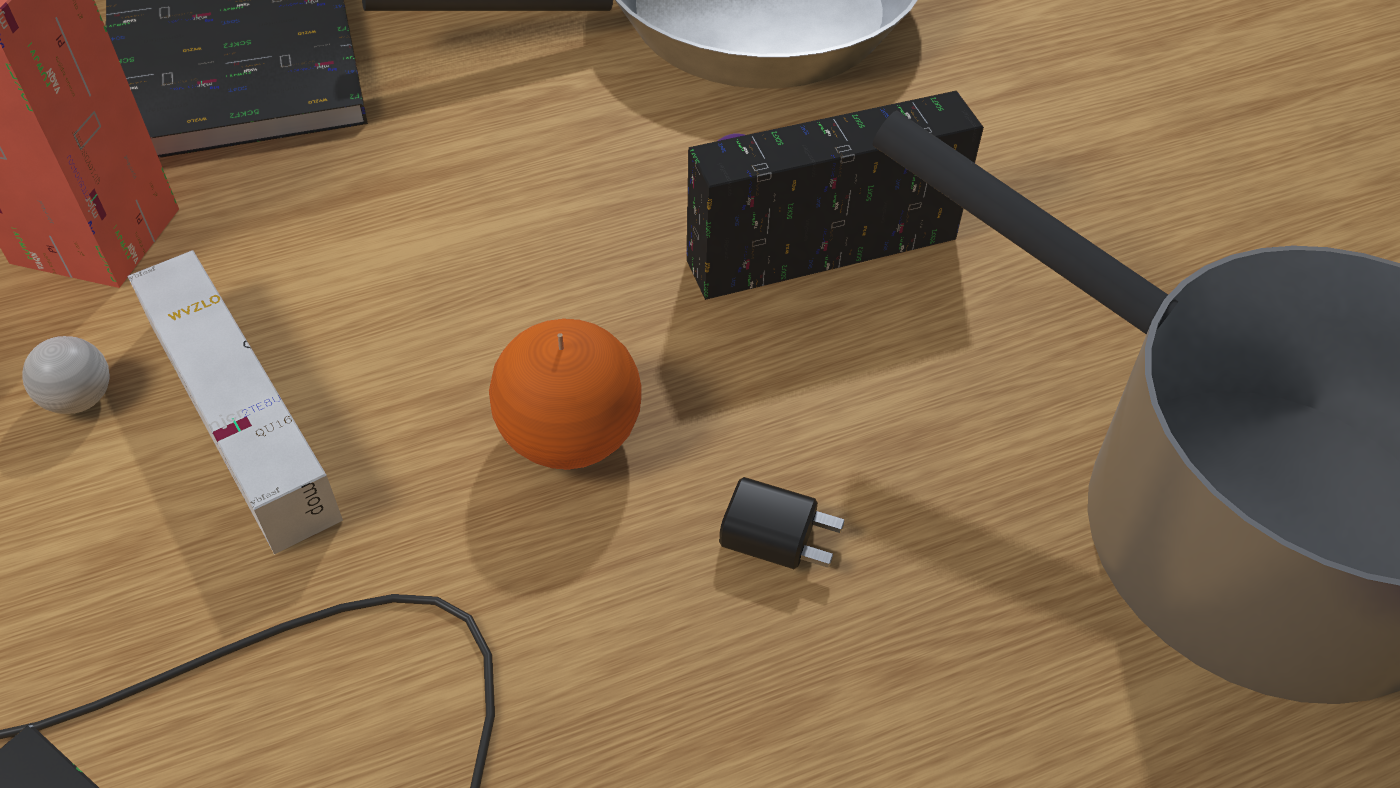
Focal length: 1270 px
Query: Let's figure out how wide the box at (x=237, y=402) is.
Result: 3.8 cm
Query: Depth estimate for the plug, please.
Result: 64.2 cm
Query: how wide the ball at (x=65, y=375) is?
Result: 4.2 cm
